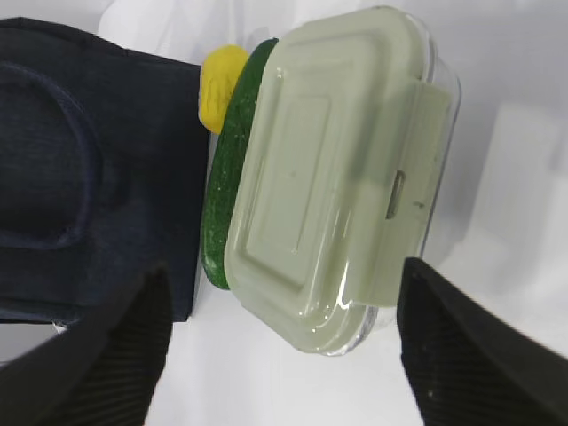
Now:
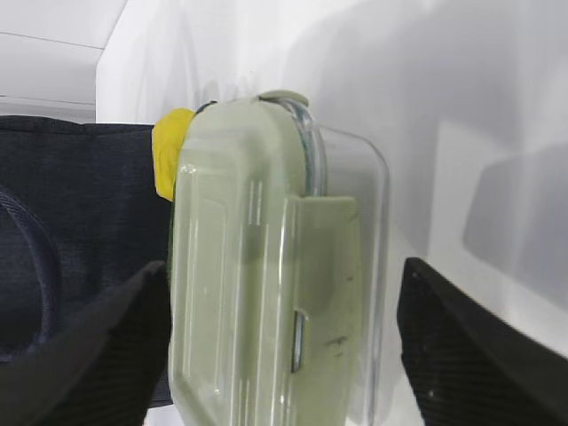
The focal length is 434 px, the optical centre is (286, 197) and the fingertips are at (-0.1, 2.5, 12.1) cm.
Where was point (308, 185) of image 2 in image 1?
[422, 73]
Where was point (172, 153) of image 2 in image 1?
[223, 83]
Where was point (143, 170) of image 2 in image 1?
[180, 102]
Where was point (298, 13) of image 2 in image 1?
out of view
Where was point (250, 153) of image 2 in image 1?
[373, 46]
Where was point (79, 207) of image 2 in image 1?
[118, 121]
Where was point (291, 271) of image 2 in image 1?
[402, 138]
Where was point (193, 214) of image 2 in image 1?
[281, 111]
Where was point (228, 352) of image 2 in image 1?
[323, 209]
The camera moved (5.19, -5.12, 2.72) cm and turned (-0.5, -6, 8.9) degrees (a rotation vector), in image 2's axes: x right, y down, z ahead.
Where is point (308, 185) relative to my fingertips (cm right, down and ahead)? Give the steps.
Match in image 1: (422, 73)
Lens distortion: small
Without the rotation = (422, 73) rotated by (0.5, 6, -8.9) degrees = (452, 40)
Shift in y = 40 - 185 = -145 px
Pixels from centre = 40 - 197 = -157 px
Depth = (focal length × move down - pixels from centre × move ahead) / shift = (434 × (-5.12) - (-157) × 2.72) / (-145) = (-2222.08 - (-427.04)) / (-145) = -1795.04 / (-145) = 12.4 cm
Right of the camera = (x - centre x) × depth / focal length = (308 - 286) × 12.4 / 434 = 0.6 cm
Down from the camera = (y - centre y) × depth / focal length = (185 - 197) × 12.4 / 434 = -0.3 cm
From the fingertips = (right, down, depth) - fingertips = (0.6, -0.3, 12.4) - (-0.1, 2.5, 12.1) = (0.7, -2.8, 0.3) cm
Between the fingers? no
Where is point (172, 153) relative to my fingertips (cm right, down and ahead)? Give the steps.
Match in image 1: (223, 83)
Lens distortion: small
Without the rotation = (223, 83) rotated by (0.5, 6, -8.9) degrees = (252, 88)
Shift in x = 252 - 172 = 80 px
Pixels from centre = 252 - 286 = -34 px
Depth = (focal length × move right - pixels from centre × move ahead) / shift = (434 × 5.19 - (-34) × 2.72) / 80 = (2252.46 - (-92.48)) / 80 = 2344.94 / 80 = 29.3 cm
Right of the camera = (x - centre x) × depth / focal length = (172 - 286) × 29.3 / 434 = -7.7 cm
Down from the camera = (y - centre y) × depth / focal length = (153 - 197) × 29.3 / 434 = -3.0 cm
From the fingertips = (right, down, depth) - fingertips = (-7.7, -3.0, 29.3) - (-0.1, 2.5, 12.1) = (-7.6, -5.5, 17.2) cm
Between the fingers? no
